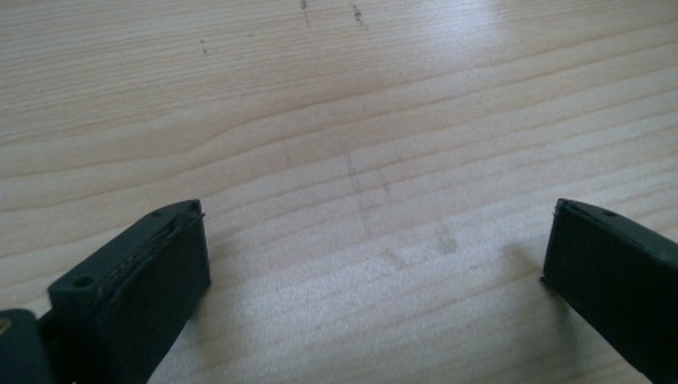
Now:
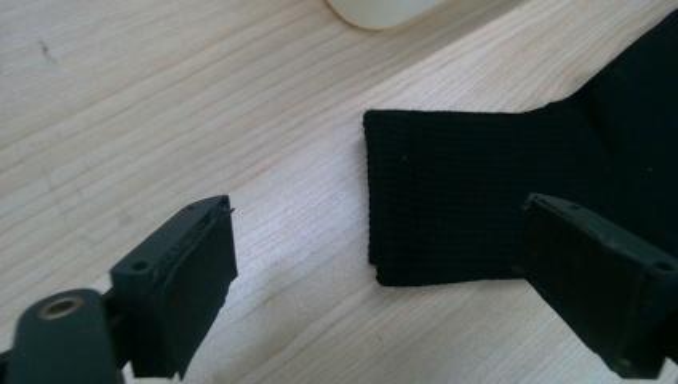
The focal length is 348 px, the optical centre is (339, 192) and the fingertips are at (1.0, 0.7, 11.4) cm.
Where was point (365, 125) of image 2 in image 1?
out of view
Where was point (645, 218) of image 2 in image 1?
out of view
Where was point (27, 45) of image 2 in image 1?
[340, 7]
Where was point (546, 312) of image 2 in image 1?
out of view
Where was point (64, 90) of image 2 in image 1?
[376, 60]
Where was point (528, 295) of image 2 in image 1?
out of view
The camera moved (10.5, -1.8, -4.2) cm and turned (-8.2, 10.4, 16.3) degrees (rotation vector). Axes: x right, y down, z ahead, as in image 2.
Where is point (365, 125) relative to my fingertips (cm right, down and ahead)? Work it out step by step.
Same point in image 1: out of view, so can't triangulate
Estimated depth ≈ 16.3 cm
Right of the camera = (x − centre x) × depth / focal length = (365 − 339) × 16.3 / 348 = 1.2 cm
Down from the camera = (y − centre y) × depth / focal length = (125 − 192) × 16.3 / 348 = -3.1 cm
From the fingertips = (right, down, depth) − fingertips = (1.2, -3.1, 16.3) − (1.0, 0.7, 11.4) = (0.2, -3.8, 4.9) cm
Between the fingers? no
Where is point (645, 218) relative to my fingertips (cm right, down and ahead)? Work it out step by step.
Same point in image 1: out of view, so can't triangulate
Estimated depth ≈ 15.8 cm
Right of the camera = (x − centre x) × depth / focal length = (645 − 339) × 15.8 / 348 = 13.9 cm
Down from the camera = (y − centre y) × depth / focal length = (218 − 192) × 15.8 / 348 = 1.2 cm
From the fingertips = (right, down, depth) − fingertips = (13.9, 1.2, 15.8) − (1.0, 0.7, 11.4) = (12.9, 0.5, 4.4) cm
Between the fingers? no
